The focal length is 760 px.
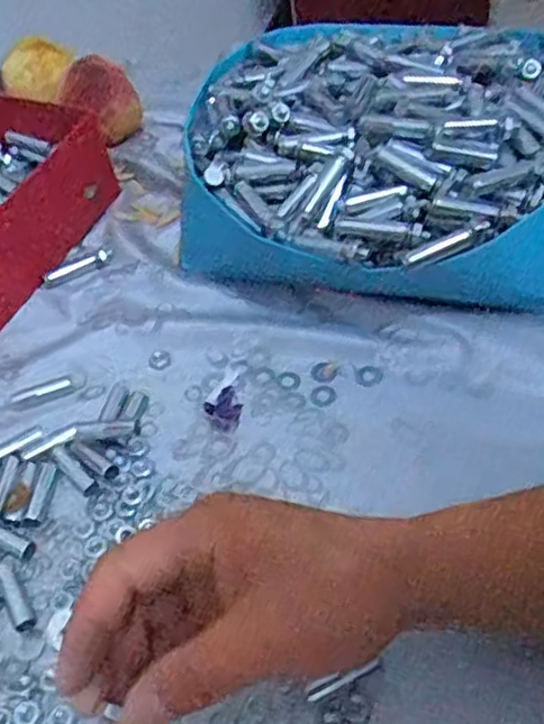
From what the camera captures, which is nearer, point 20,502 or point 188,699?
point 188,699

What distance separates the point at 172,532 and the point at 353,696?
13.7 cm

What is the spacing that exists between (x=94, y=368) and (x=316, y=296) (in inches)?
6.32

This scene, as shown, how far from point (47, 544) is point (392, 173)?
0.961ft

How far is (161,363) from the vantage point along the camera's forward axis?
0.511 m

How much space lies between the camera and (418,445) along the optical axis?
1.509ft

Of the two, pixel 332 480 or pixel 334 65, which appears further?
pixel 334 65

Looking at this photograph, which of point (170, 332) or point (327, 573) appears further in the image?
point (170, 332)

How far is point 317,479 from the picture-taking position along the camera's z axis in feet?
1.464

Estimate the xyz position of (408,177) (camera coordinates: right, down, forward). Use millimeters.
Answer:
(81, -109, 446)

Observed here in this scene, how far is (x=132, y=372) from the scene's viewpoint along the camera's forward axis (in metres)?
0.506

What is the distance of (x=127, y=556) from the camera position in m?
0.282

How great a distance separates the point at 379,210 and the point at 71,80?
1.168 feet

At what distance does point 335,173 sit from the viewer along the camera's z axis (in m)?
0.458

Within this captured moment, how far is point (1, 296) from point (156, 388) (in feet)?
0.879

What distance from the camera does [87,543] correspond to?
1.395 feet

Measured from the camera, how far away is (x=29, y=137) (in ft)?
2.068

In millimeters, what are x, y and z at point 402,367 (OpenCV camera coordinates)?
(84, 4, 487)

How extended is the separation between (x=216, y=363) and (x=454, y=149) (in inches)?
7.95

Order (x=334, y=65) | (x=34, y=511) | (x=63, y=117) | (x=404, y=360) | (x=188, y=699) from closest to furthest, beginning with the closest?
1. (x=188, y=699)
2. (x=34, y=511)
3. (x=404, y=360)
4. (x=334, y=65)
5. (x=63, y=117)

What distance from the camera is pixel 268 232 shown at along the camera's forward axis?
1.533 ft

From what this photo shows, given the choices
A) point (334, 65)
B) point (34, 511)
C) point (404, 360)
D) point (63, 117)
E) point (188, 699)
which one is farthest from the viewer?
point (63, 117)

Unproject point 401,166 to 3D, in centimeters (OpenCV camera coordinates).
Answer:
(7.7, -11.6, 44.7)
